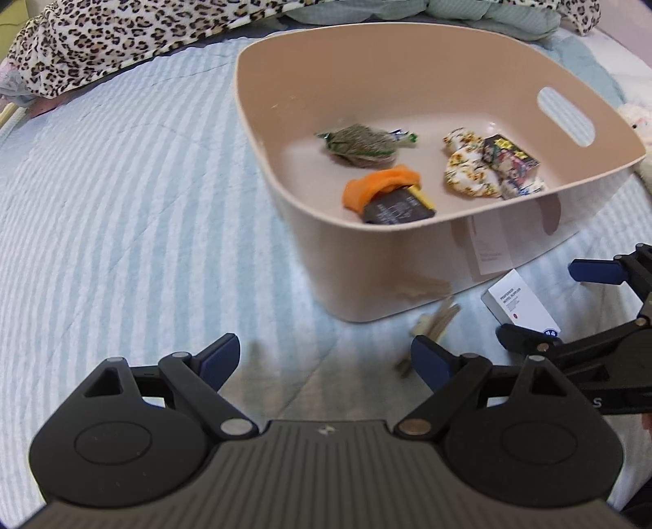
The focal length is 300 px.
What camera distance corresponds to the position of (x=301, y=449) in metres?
0.05

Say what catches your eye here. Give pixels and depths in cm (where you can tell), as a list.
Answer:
- green-brown pouch (359, 145): 24.0 cm
- small patterned box (511, 161): 20.8 cm
- floral scrunchie (468, 171): 22.5 cm
- beige plastic tub (407, 265): 11.5 cm
- dark packet (397, 207): 19.6 cm
- leopard-print blanket (102, 44)

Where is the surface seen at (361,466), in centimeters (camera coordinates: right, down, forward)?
(0.6, 3.8, 4.8)

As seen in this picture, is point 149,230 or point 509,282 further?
point 149,230

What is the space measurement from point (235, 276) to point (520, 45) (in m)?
0.36

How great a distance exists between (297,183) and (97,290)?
0.645ft

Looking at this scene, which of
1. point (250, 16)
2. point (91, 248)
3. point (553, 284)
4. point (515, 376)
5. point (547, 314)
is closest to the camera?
point (515, 376)

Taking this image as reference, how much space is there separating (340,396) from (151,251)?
18.0 cm

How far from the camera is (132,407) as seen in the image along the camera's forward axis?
5.8cm

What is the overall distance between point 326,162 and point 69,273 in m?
0.26

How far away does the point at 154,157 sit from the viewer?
0.27m

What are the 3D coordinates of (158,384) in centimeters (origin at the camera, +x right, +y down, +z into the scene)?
(-5.5, 3.9, 8.3)

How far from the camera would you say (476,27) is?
18.67 inches

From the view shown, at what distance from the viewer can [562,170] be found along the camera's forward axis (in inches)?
9.20

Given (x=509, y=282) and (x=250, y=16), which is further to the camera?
(x=250, y=16)

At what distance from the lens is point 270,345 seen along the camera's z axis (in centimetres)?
18.3

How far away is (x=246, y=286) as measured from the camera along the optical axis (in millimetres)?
202

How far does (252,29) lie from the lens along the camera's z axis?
438mm
